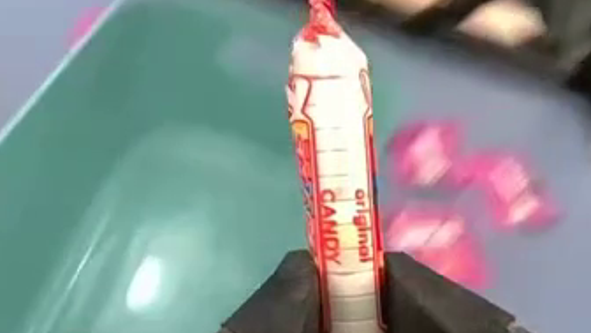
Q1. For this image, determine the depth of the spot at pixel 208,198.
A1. Along the camera's viewing axis, the spot at pixel 208,198 is 41.3 cm out.

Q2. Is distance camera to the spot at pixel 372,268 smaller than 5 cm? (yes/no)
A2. no

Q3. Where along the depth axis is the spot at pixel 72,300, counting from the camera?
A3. Measured from the camera, the spot at pixel 72,300 is 32.9 cm away.

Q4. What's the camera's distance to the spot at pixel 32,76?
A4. Along the camera's viewing axis, the spot at pixel 32,76 is 45.3 cm out.

